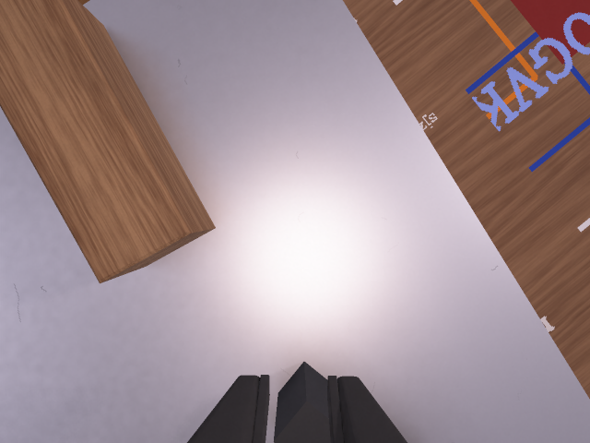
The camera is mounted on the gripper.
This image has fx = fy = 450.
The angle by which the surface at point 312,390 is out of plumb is 0 degrees.
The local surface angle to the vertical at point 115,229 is 90 degrees.
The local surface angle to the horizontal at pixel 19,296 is 0 degrees.
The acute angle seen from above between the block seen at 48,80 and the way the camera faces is 30 degrees.
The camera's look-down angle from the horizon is 89 degrees.
